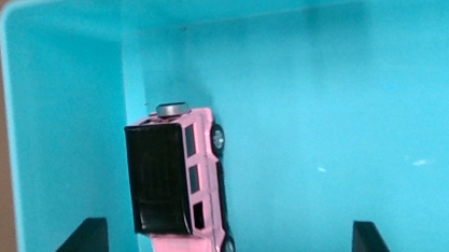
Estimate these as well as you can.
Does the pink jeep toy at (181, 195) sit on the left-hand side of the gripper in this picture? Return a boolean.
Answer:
True
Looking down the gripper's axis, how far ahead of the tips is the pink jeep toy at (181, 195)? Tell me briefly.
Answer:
Approx. 91 mm.
